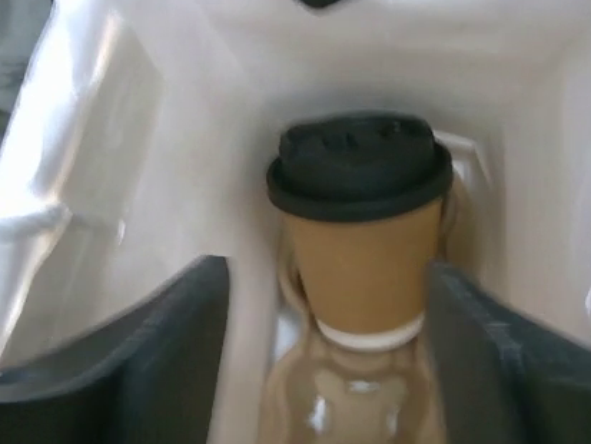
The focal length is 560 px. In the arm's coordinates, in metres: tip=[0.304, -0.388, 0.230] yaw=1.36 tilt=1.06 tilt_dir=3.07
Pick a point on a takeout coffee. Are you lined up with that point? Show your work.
Takeout coffee: pixel (358, 184)
Where the gripper would land if lowered vertically: (408, 284)
Offset right in the image ~ -0.001 m
Offset up in the image ~ 0.034 m
Image right, in the arm's axes = (cos(yaw), sin(yaw)) = (cos(1.36), sin(1.36)) = (0.209, 0.978)
Image up, in the arm's axes = (-sin(yaw), cos(yaw)) = (-0.978, 0.209)
Move = offset right * image right + offset up * image up = -0.001 * (0.209, 0.978) + 0.034 * (-0.978, 0.209) = (-0.033, 0.006) m
New position = tip + move = (0.304, -0.388) + (-0.033, 0.006) = (0.271, -0.382) m
Distance to move = sqrt((-0.033)**2 + 0.006**2) = 0.034 m
Lined up (within 0.02 m)? 0.034 >= 0.02, so no
